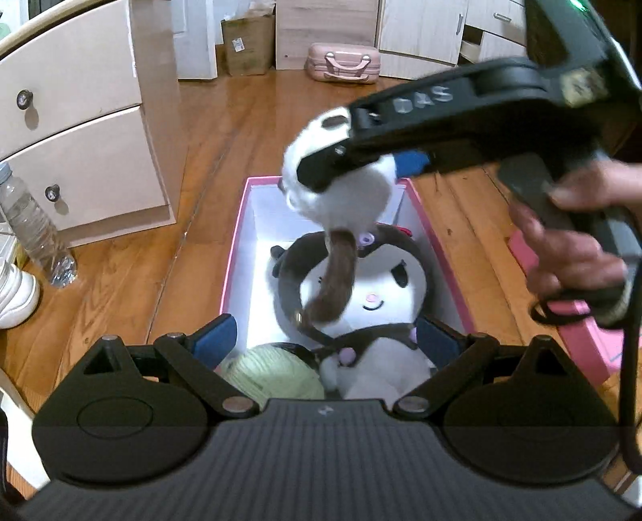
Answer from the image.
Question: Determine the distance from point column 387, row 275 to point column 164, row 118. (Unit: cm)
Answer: Roughly 42.2 cm in a straight line.

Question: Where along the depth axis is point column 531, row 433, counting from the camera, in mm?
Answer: Close to 42 mm.

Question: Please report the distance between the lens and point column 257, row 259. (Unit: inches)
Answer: 15.3 in from the camera.

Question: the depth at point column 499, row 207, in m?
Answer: Roughly 0.524 m from the viewpoint.

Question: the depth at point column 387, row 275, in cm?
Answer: 24.8 cm or so.

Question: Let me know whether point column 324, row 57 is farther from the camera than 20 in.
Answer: yes

